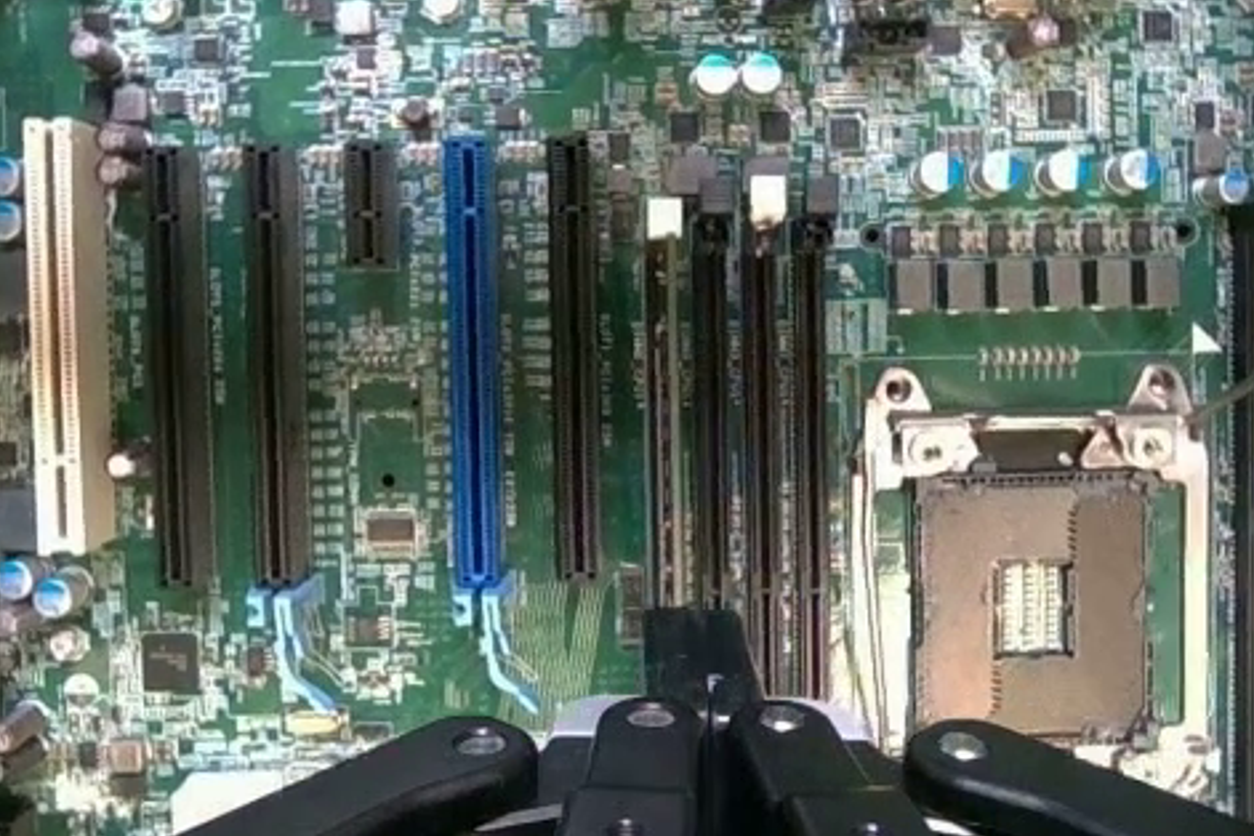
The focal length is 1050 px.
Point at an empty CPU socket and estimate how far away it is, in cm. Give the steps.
Location: (1034, 587)
Endpoints: (909, 558), (1210, 555)
Size in the image = √((1210 - 909)² + (558 - 555)²) = 301 px
Actual size ≈ 6.5 cm
Distance from the camera = focal length × actual size / size in the image = 1050 × 6.5 / 301 = 22.7 cm
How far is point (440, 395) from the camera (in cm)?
22.0
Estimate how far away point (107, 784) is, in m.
0.220
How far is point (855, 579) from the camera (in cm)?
22.0
